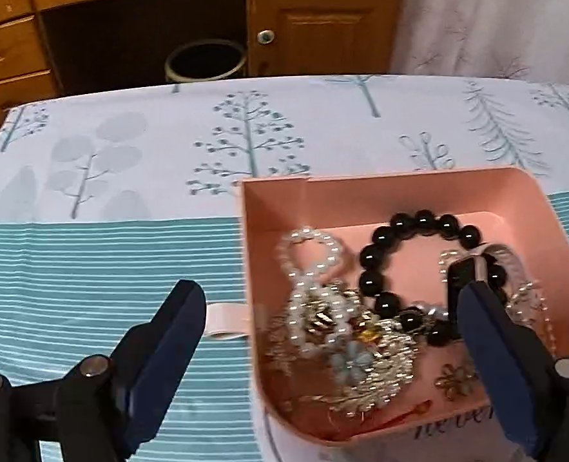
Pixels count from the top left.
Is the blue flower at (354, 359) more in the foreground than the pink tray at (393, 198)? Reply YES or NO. YES
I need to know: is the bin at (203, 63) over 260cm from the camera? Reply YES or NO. NO
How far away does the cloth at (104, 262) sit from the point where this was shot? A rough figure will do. about 23cm
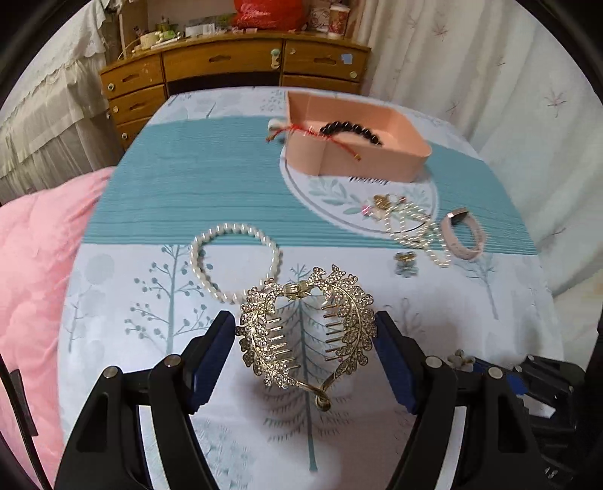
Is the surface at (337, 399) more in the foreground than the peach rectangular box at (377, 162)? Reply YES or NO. YES
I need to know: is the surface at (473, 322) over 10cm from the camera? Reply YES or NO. YES
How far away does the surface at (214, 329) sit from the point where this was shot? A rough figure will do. about 10cm
